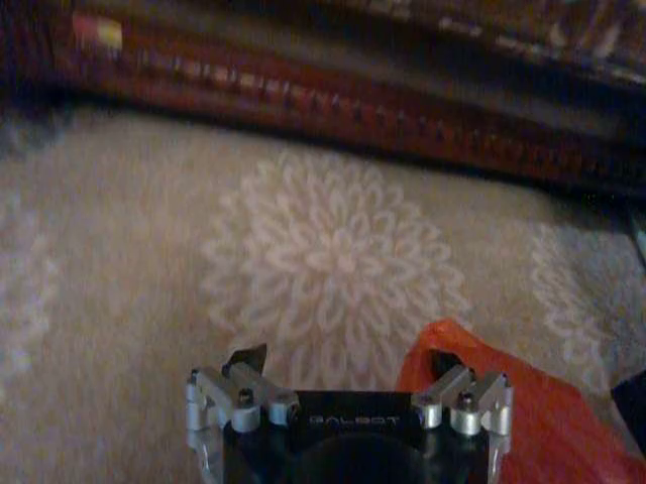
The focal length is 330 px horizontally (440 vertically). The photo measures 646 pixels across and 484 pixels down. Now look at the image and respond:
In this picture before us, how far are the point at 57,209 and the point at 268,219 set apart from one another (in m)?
0.295

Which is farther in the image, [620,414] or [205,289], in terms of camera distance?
[620,414]

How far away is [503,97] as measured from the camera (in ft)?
1.968

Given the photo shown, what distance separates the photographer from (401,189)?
2.289 ft

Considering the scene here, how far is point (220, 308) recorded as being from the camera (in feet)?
1.465

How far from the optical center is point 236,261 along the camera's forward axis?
0.492 m

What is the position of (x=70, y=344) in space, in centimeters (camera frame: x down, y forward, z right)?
(8.4, 37.0, -29.3)

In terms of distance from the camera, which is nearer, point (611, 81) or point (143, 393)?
point (143, 393)

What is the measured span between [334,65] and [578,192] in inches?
31.42

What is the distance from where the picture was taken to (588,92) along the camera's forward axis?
24.31 inches

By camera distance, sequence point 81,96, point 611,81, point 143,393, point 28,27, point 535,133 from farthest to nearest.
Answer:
point 535,133 → point 81,96 → point 611,81 → point 28,27 → point 143,393

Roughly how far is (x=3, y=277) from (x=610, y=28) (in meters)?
0.813

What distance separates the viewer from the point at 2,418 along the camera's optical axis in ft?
1.049

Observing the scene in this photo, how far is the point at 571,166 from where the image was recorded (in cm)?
70.8

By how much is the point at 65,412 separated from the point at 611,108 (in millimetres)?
948

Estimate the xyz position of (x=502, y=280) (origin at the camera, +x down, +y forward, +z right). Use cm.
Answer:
(5.1, 63.5, 33.6)

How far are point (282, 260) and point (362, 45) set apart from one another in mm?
280

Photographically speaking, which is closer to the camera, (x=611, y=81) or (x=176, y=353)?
(x=176, y=353)

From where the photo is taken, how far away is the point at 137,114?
1.943ft

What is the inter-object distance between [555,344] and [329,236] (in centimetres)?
43.0

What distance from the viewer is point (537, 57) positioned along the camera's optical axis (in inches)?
18.46

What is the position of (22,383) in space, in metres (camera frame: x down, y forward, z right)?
(0.108, 0.338, -0.317)

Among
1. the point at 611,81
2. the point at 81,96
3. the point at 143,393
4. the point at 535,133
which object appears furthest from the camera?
the point at 535,133
